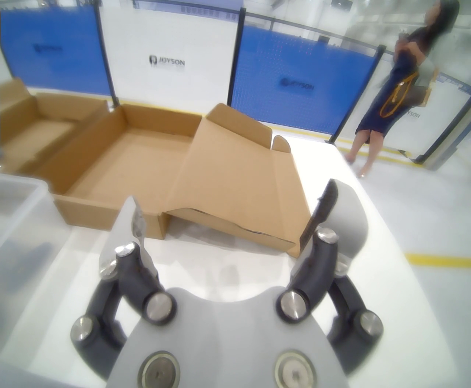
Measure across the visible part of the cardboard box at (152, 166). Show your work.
True size ≈ 49.3 cm
Edge pixels: (56, 153), (301, 186)
Size in the image = sqrt((301 - 56)^2 + (186 - 153)^2) = 247 px
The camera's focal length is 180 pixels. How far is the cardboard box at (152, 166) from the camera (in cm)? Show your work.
Depth = focal length * true size / size in the image = 180 * 49.3 / 247 = 35.9 cm
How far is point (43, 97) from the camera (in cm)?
43.3
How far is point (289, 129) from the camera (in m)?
2.44
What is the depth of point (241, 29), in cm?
169.9
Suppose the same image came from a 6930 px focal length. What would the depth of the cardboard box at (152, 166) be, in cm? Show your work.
Depth = focal length * true size / size in the image = 6930 * 49.3 / 247 = 1383.2 cm
